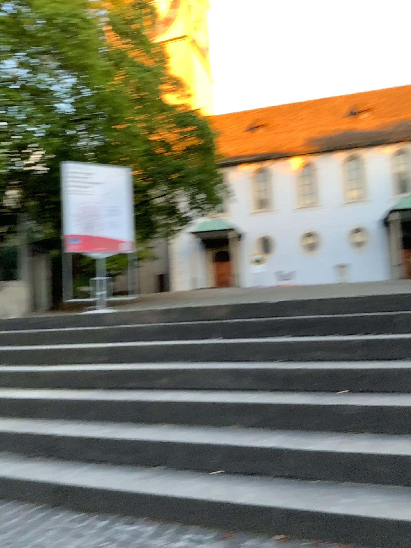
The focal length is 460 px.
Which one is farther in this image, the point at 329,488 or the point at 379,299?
the point at 379,299

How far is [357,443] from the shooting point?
2271 millimetres

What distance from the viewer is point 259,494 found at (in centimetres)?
207

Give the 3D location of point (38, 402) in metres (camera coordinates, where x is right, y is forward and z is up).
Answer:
(-1.22, 3.36, -0.98)

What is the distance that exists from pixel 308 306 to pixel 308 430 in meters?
1.50

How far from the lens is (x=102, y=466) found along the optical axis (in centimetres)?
257

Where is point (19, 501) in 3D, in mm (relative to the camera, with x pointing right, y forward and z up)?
(-998, 2471, -1254)

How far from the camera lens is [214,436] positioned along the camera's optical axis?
258 cm

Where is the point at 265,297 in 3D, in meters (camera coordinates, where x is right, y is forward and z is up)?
(0.57, 4.27, -0.27)

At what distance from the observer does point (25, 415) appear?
3230mm

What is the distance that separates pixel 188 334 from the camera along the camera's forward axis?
384 cm

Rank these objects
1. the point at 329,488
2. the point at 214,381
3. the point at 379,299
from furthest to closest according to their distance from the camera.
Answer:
the point at 379,299, the point at 214,381, the point at 329,488

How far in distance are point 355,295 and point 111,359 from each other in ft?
7.05

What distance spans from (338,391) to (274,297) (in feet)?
5.02

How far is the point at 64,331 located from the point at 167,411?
2.02 meters

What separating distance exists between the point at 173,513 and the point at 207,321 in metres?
1.93

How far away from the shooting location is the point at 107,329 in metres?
4.43

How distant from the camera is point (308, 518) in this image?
194 cm

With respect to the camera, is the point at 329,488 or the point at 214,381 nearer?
the point at 329,488

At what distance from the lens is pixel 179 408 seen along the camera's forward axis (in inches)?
115

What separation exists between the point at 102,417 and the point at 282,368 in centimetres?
123

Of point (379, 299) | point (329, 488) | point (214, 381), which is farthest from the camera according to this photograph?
point (379, 299)
